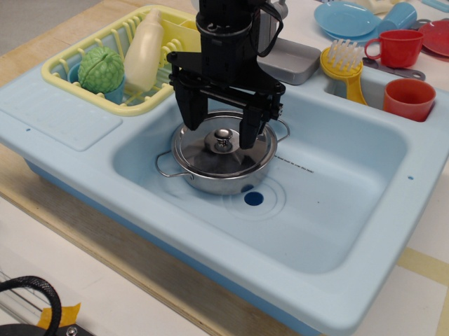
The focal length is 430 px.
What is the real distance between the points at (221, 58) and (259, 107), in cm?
4.8
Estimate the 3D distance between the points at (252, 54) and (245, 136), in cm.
6.6
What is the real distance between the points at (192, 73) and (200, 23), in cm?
6.1
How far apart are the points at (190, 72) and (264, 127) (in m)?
0.08
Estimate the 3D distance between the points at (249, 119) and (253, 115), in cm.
0.6
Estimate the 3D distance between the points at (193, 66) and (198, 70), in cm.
0.6
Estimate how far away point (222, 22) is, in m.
0.29
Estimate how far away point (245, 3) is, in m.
0.28
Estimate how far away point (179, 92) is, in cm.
35.5
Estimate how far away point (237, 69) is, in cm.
32.0
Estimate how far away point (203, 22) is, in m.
0.30
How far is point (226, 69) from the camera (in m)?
0.32
